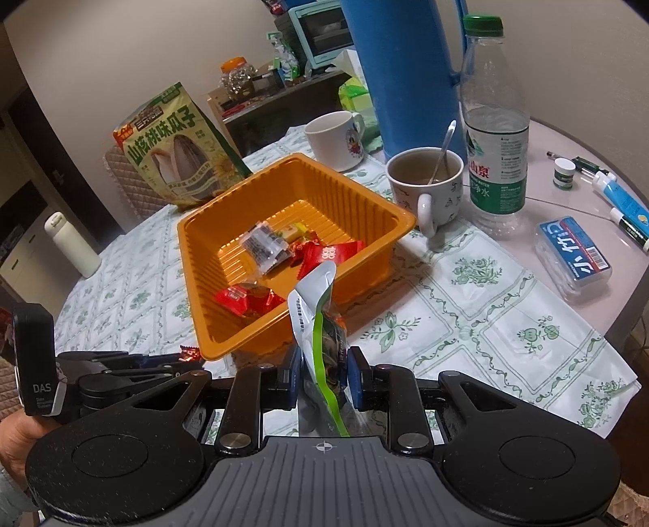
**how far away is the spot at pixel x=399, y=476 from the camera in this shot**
~4.7 cm

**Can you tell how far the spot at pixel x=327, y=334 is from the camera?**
~12.8 cm

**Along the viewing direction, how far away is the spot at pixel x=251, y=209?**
~43.3 cm

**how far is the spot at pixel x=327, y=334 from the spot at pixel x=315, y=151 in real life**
~39.8 cm

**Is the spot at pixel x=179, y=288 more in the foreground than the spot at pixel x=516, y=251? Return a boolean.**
false

